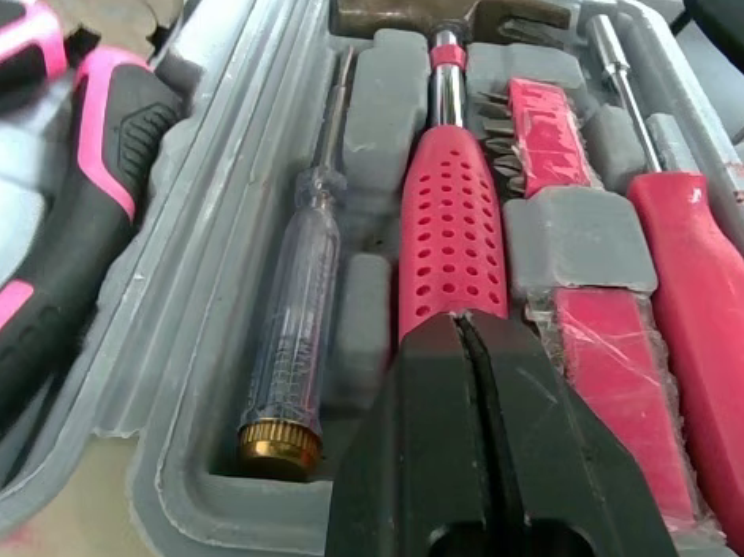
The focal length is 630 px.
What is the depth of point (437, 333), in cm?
8.9
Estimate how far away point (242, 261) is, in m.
0.105
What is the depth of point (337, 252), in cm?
11.8
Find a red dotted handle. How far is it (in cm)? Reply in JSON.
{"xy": [448, 228], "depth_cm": 12.1}
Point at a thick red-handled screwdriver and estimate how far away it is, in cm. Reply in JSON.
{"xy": [733, 348], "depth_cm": 10.7}
